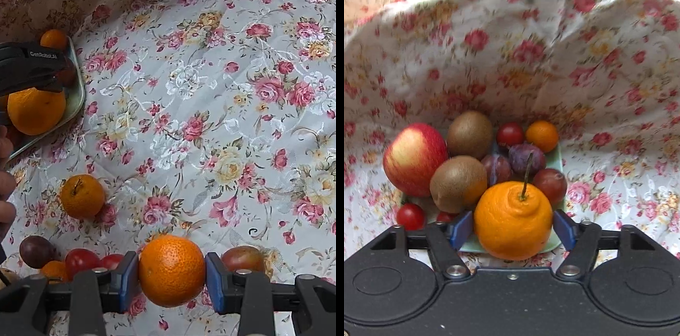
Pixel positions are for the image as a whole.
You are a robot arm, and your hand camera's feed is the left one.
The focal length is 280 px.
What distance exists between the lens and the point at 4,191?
0.163m

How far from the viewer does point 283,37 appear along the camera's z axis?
0.859 ft

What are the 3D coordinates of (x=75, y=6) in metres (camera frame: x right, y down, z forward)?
(-0.119, -0.210, 0.318)

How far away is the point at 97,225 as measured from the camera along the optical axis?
269 millimetres

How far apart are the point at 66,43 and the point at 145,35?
106 mm

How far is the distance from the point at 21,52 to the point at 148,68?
0.148 metres

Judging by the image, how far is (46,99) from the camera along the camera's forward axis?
0.272 metres

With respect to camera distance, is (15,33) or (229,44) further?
(15,33)

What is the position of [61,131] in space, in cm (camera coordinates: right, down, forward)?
(-12.3, -4.4, 31.7)

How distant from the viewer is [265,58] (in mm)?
261

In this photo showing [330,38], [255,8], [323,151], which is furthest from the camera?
[255,8]

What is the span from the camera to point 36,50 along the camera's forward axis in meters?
0.195

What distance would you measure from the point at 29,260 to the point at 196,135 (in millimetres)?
205

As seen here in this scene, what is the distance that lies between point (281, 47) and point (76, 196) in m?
0.244

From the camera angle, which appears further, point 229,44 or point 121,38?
point 121,38

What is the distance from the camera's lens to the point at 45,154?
12.34 inches

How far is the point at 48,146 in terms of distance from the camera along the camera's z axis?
31.6cm
